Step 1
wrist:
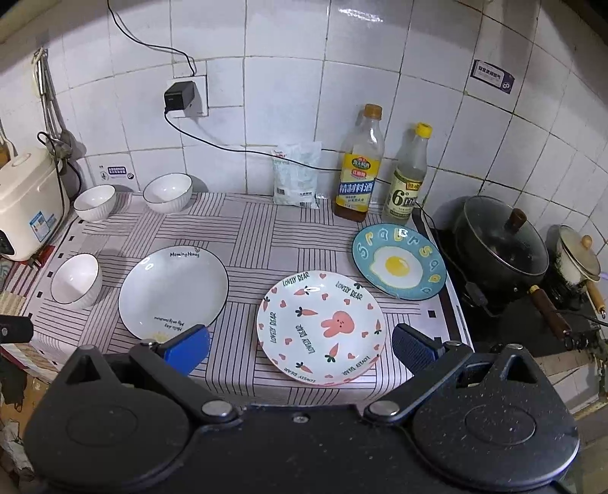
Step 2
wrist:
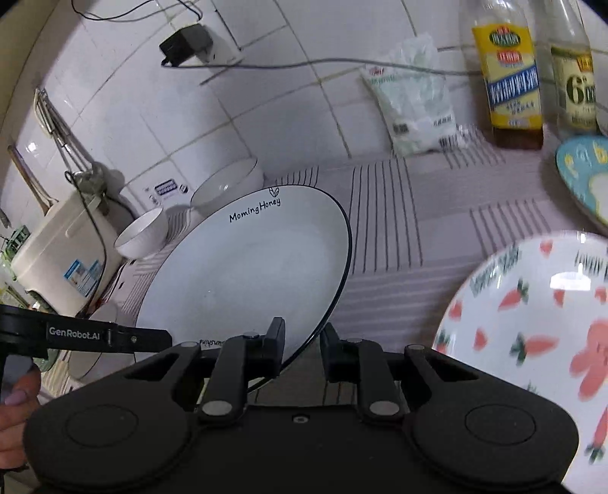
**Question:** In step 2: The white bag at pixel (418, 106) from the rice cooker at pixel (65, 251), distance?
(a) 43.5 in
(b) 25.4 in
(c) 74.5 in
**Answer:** b

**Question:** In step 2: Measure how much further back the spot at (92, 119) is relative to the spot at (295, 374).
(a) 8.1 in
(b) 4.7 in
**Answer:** a

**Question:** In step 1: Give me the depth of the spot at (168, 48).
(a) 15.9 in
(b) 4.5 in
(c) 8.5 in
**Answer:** a

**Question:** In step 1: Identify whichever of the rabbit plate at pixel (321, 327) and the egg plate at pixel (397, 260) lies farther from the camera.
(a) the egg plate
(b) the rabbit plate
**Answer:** a

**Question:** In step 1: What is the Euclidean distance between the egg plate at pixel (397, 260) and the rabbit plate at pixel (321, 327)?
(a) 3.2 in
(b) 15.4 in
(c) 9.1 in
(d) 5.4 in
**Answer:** c

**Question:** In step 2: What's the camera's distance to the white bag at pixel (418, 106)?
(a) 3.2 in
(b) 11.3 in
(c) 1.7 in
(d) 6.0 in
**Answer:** b

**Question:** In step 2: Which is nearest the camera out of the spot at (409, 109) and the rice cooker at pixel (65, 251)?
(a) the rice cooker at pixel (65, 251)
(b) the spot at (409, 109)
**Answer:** b

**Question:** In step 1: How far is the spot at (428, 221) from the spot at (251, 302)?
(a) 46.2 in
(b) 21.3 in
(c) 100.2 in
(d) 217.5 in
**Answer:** b

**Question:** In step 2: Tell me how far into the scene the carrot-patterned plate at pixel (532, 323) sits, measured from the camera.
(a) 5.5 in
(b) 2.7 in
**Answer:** a

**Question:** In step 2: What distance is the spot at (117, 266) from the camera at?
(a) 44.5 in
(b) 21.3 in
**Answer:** b

